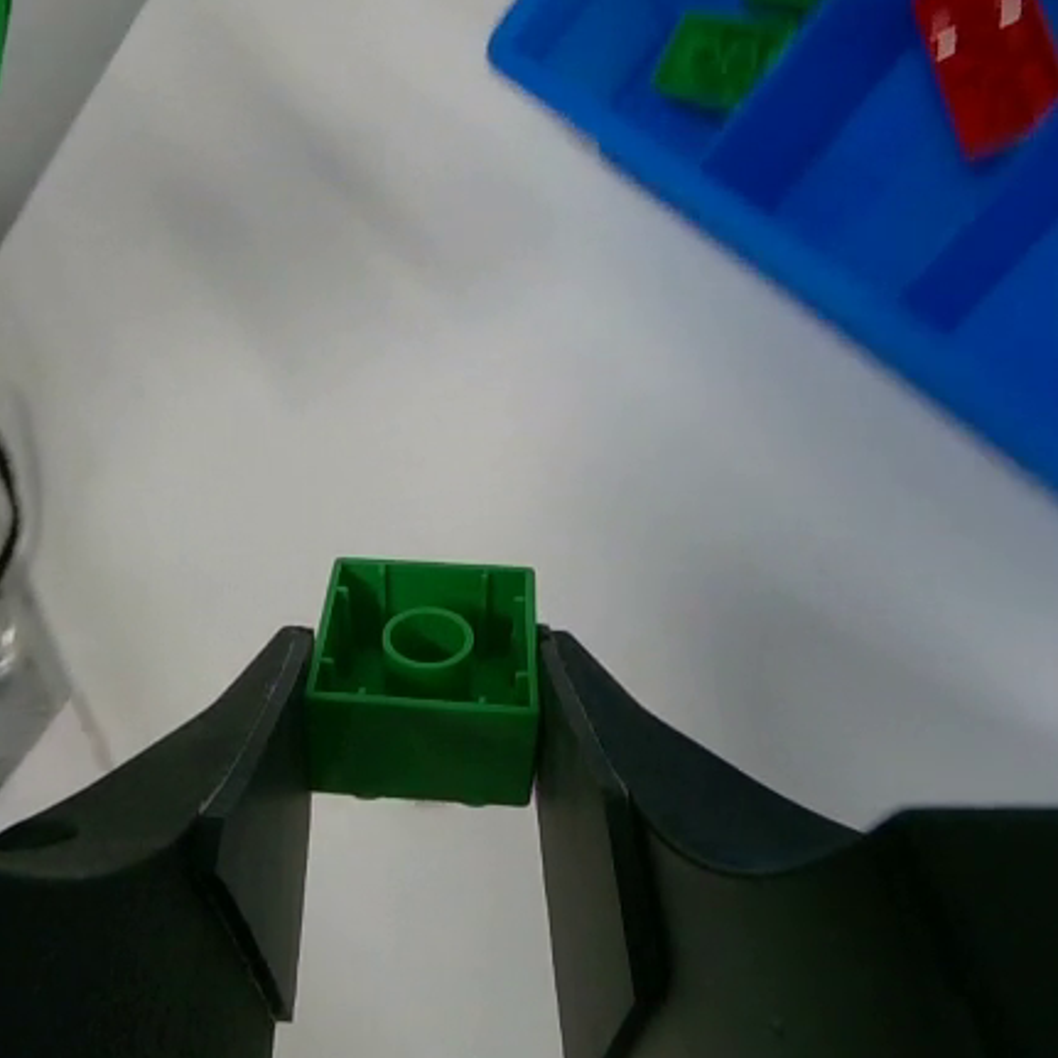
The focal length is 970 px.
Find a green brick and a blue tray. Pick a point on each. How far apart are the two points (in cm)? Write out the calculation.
Green brick: pixel (420, 693), depth ~ 13.7 cm
Blue tray: pixel (1032, 281), depth ~ 30.2 cm
Offset across the image ~ 21.3 cm
Depth offset = 30.2 - 13.7 = 16.5 cm
Total distance = sqrt(offset across the image**2 + depth offset**2) = sqrt(21.3**2 + 16.5**2) = 26.9 cm
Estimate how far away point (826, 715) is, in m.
0.323
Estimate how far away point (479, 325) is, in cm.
43.5
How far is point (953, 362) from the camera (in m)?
0.241
